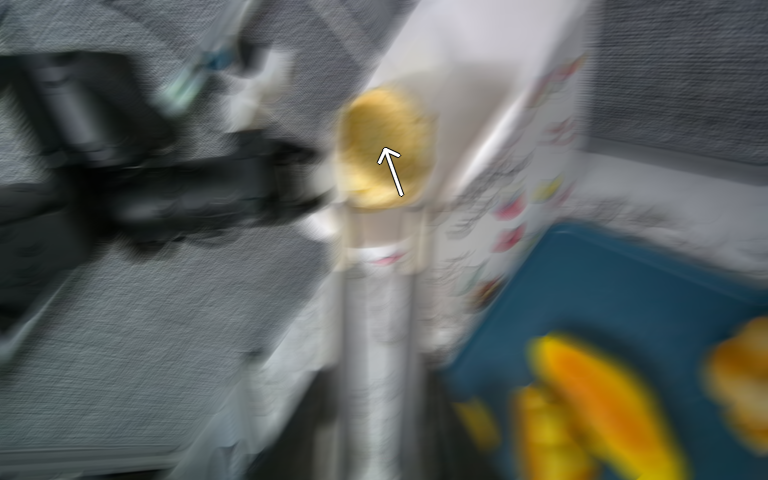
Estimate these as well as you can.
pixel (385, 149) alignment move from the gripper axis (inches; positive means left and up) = (-0.2, 2.3)
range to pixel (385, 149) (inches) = 6.1
